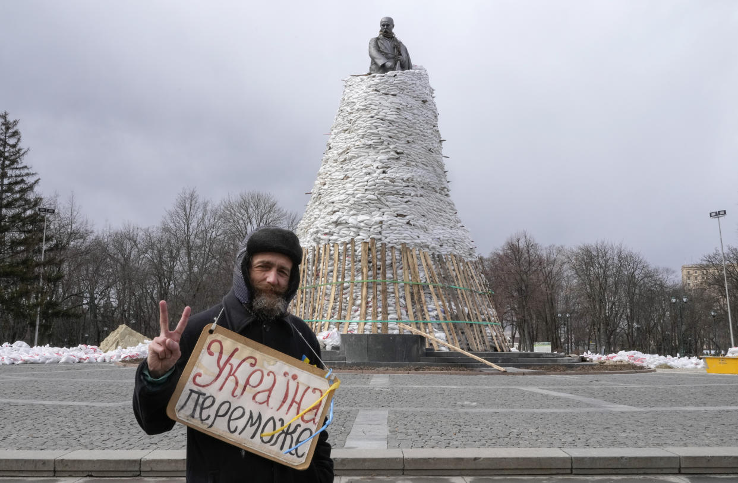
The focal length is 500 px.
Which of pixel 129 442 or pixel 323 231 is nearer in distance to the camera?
pixel 129 442

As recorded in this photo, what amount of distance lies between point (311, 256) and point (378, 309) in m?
3.48

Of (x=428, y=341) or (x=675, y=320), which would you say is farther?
(x=675, y=320)

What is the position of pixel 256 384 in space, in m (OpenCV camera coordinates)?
(-0.44, 0.56, 1.93)

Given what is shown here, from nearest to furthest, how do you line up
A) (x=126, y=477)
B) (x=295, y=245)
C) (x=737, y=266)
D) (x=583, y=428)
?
(x=295, y=245) < (x=126, y=477) < (x=583, y=428) < (x=737, y=266)

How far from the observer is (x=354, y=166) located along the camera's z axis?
18719mm

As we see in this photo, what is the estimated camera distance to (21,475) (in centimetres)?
400

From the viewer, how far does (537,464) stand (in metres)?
4.09

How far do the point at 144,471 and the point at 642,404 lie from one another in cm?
679

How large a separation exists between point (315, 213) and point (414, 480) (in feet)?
50.8

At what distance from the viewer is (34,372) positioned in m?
12.8

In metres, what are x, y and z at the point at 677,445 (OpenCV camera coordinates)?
(2.86, 1.90, 4.60)

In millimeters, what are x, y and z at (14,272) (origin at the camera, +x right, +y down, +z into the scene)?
(-21622, 1903, 30203)

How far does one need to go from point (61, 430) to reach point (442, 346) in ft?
38.2

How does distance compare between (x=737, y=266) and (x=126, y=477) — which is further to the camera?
(x=737, y=266)

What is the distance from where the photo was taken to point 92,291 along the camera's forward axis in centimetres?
3653

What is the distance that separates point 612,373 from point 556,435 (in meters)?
9.91

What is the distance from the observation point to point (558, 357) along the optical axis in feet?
53.0

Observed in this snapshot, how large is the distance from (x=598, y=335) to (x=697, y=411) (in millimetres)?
36218

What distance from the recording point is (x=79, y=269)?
3619 cm

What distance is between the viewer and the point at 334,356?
45.0 feet

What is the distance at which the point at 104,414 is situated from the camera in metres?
6.26

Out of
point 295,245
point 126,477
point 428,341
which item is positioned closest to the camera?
point 295,245
